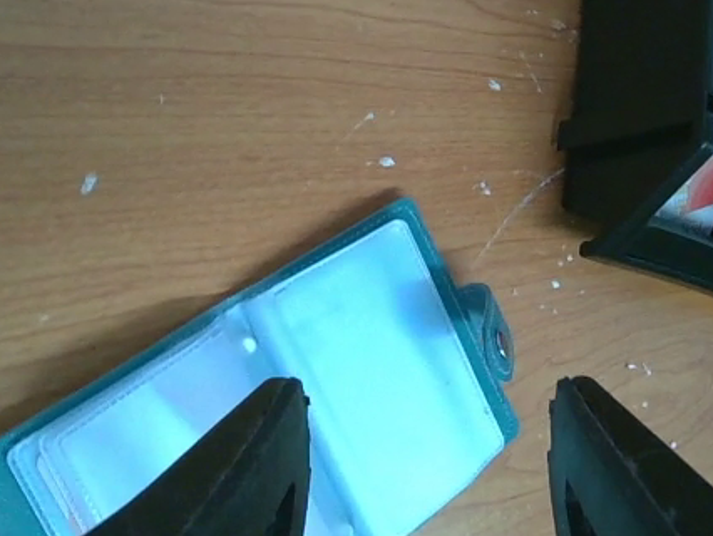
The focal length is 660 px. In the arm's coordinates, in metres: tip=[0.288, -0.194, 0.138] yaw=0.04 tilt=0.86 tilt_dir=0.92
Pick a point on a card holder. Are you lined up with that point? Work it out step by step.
Card holder: at (399, 354)
Spot straight below the gripper: (192, 365)
Offset right in the picture ≈ 0.071 m
Offset up in the picture ≈ 0.000 m
Picture right, in the arm's axes = (cos(yaw), sin(yaw)) = (cos(0.04), sin(0.04)) = (0.999, 0.040)
Picture up, in the arm's axes = (-sin(yaw), cos(yaw)) = (-0.040, 0.999)
Move = offset right * picture right + offset up * picture up = 0.071 * (0.999, 0.040) + 0.000 * (-0.040, 0.999) = (0.071, 0.003) m
New position = tip + move = (0.288, -0.194) + (0.071, 0.003) = (0.359, -0.191) m
Distance to move = sqrt(0.071^2 + 0.003^2) = 0.071 m
Lined up (within 0.02 m)? 0.071 >= 0.02, so no
